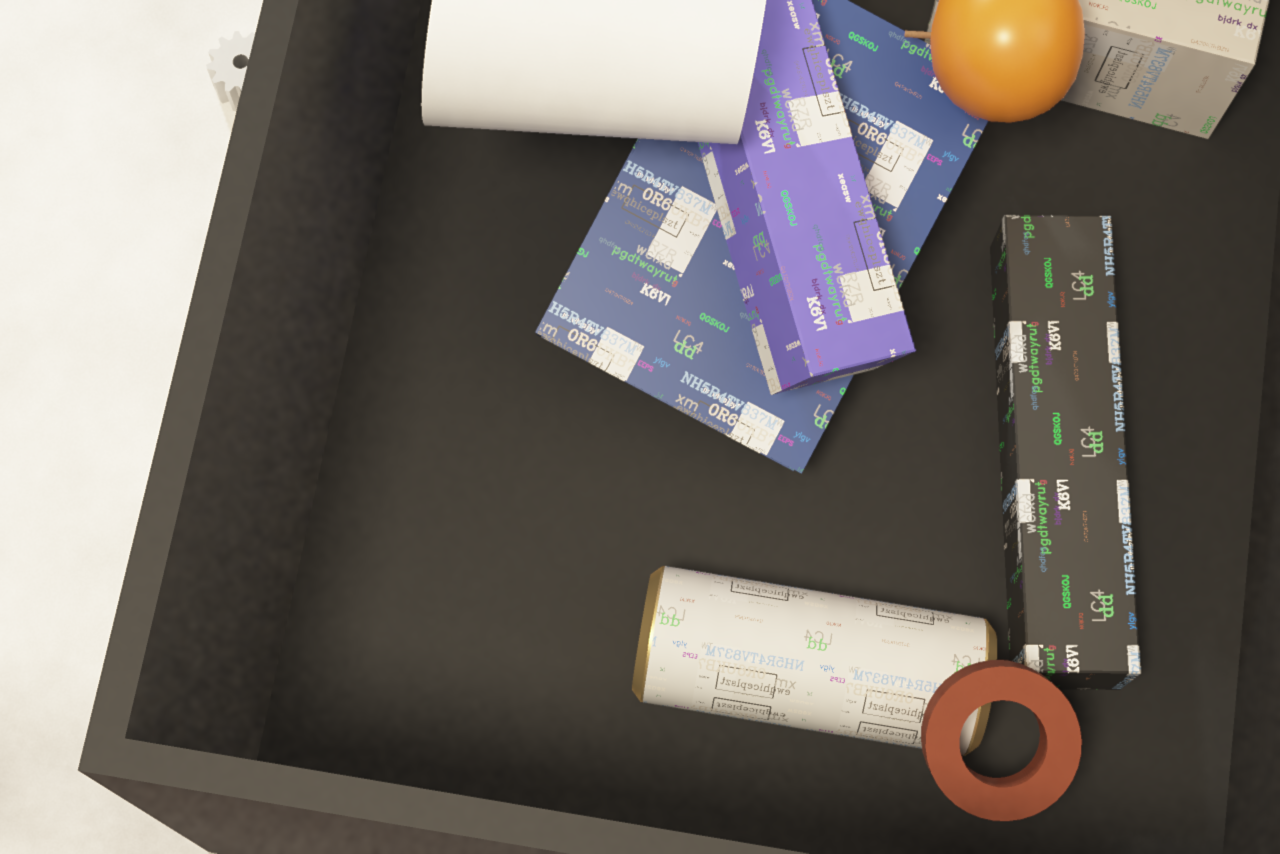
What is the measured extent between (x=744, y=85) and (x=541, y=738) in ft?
0.91

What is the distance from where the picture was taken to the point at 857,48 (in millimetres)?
854

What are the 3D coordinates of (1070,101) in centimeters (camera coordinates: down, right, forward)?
(-14.0, 18.5, 94.3)

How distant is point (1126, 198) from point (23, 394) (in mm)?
470

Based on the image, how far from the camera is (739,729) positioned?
0.86 metres

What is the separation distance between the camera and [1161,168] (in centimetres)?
93.6

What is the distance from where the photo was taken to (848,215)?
806 mm

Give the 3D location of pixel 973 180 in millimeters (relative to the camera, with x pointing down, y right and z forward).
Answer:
(-105, 142, 933)

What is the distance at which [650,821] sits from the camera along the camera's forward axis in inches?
33.53

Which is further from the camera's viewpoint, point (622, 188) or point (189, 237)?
point (189, 237)

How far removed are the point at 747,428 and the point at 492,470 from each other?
110 mm

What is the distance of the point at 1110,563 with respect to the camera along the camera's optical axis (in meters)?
0.85

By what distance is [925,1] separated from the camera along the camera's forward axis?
95.8cm

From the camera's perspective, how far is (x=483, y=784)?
2.805 ft

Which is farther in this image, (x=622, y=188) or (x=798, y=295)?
(x=622, y=188)

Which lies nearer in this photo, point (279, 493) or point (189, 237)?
point (279, 493)

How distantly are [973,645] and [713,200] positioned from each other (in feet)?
0.65
